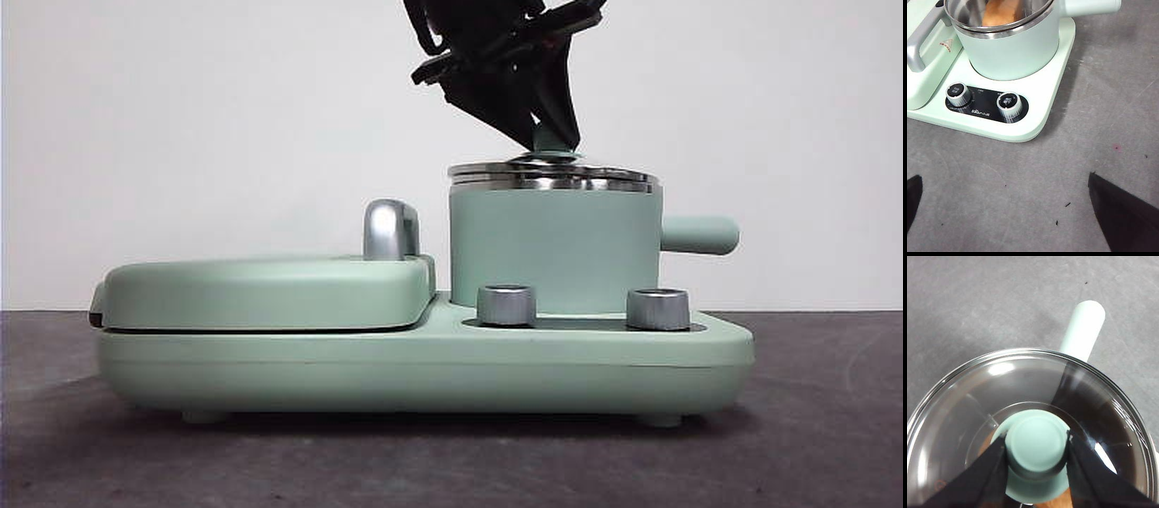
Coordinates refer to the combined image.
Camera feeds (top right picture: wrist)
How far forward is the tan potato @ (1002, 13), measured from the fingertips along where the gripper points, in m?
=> Approx. 0.252 metres.
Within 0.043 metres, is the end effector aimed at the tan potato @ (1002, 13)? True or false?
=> False.
